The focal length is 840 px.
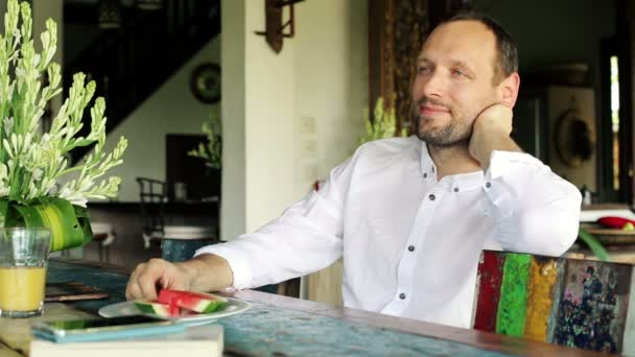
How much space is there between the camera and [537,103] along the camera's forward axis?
29.7 feet

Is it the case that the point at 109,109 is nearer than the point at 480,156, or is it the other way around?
the point at 480,156

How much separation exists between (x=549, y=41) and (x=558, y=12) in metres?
0.32

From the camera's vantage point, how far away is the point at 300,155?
5.47 metres

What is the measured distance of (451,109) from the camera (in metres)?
2.05

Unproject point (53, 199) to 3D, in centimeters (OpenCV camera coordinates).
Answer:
(-52, 4, 167)

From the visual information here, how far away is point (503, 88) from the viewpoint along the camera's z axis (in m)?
2.12

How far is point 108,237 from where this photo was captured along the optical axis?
7.17 meters

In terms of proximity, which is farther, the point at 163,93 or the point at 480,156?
the point at 163,93

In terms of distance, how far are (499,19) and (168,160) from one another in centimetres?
442

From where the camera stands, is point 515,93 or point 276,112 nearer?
point 515,93

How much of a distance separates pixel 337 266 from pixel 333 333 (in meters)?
2.79

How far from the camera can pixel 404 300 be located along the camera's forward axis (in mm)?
1987

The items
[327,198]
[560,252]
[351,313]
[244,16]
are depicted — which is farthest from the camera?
[244,16]

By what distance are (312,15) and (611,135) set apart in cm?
453

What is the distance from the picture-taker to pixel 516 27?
30.1 feet

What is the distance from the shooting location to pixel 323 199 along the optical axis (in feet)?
7.32

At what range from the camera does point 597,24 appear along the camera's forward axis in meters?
9.16

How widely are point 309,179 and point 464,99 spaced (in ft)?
11.4

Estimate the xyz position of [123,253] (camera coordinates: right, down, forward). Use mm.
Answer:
(-1886, 727, 8211)

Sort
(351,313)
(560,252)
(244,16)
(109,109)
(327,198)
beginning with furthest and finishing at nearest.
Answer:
1. (109,109)
2. (244,16)
3. (327,198)
4. (560,252)
5. (351,313)

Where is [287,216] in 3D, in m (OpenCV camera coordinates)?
(-0.08, 0.10, 2.19)

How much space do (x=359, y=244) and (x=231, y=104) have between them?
3.15 meters
